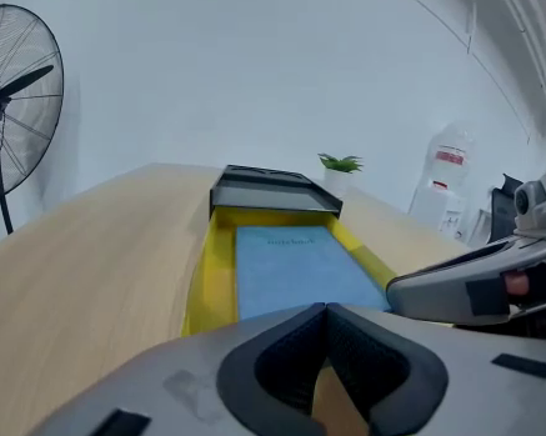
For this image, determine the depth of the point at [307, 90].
The camera is 30.7 in from the point at [307, 90].
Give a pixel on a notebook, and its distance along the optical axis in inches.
[286, 266], 7.8 in
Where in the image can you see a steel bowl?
I can't find the steel bowl in this picture.
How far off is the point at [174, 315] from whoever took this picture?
About 6.3 in from the camera.
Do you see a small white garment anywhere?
no
